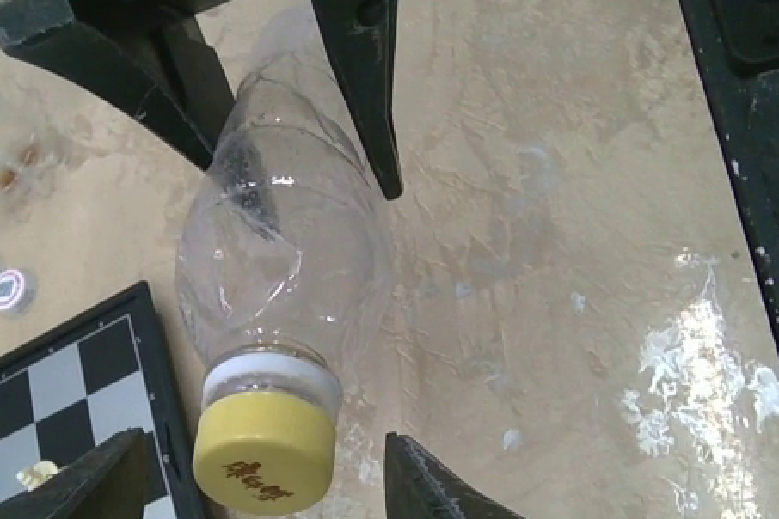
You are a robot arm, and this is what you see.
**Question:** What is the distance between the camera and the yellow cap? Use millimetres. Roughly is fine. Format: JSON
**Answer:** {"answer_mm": 131}

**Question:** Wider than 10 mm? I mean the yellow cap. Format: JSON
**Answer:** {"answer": true}

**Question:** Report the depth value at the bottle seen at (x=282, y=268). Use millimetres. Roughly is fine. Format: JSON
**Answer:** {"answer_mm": 154}

